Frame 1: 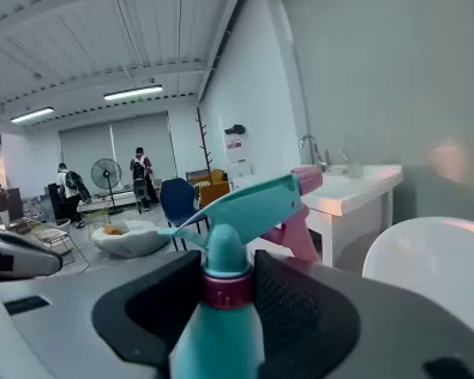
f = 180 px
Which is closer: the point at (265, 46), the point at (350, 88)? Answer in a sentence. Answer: The point at (350, 88) is nearer the lens.
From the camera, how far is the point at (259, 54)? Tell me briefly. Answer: Looks like 1.51 m.
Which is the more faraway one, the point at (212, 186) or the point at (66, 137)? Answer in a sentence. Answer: The point at (66, 137) lies farther out.
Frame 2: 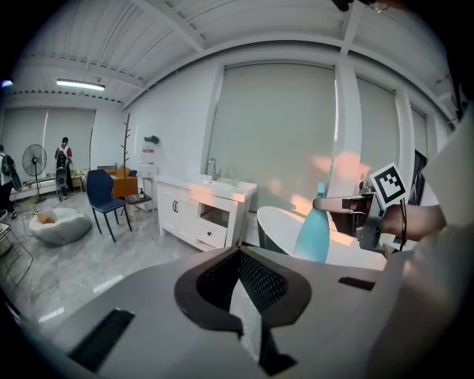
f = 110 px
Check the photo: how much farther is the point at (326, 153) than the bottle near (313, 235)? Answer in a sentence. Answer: The point at (326, 153) sits 0.82 m further back.
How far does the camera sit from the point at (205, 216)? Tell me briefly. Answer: Looks like 1.03 m.
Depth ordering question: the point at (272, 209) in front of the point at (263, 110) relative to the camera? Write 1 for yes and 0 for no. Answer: 1
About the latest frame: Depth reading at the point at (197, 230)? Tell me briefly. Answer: Maybe 0.97 m.
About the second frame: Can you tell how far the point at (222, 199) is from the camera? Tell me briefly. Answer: Depth: 0.82 m.
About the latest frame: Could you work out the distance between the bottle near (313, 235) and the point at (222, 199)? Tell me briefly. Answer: Roughly 0.67 m.
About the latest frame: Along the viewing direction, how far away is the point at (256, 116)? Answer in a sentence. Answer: The depth is 1.23 m.
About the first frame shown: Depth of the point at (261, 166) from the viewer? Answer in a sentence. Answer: Its depth is about 2.08 m.
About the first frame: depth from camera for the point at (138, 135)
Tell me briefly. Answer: Roughly 4.37 m.
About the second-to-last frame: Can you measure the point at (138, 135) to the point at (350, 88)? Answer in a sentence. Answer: I get 4.91 m.
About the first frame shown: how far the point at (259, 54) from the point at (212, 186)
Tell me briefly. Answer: Estimated: 1.95 m.
